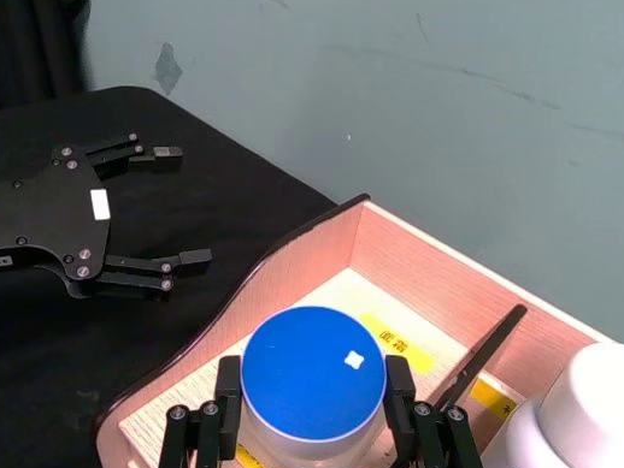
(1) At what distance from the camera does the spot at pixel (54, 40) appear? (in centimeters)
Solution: 75.1
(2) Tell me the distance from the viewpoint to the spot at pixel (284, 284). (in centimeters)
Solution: 27.0
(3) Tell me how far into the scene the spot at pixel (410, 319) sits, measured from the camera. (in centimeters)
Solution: 29.3
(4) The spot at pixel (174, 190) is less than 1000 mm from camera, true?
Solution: Yes
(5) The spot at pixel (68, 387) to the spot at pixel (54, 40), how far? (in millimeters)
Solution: 661
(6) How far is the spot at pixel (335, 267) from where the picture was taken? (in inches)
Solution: 12.1
